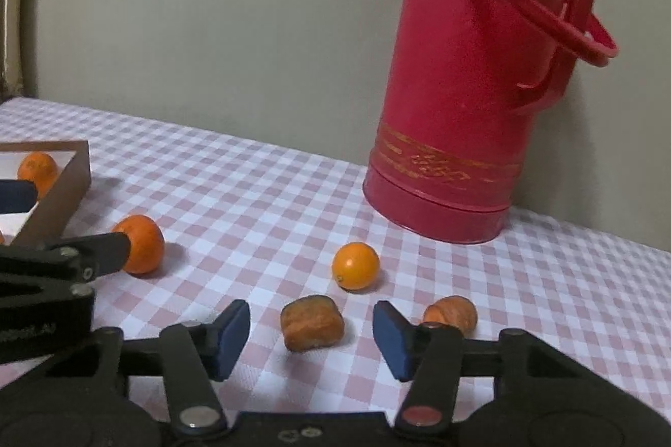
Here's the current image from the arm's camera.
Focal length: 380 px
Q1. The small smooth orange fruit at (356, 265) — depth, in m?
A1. 0.241 meters

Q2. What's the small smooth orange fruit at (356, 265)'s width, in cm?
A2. 3.3 centimeters

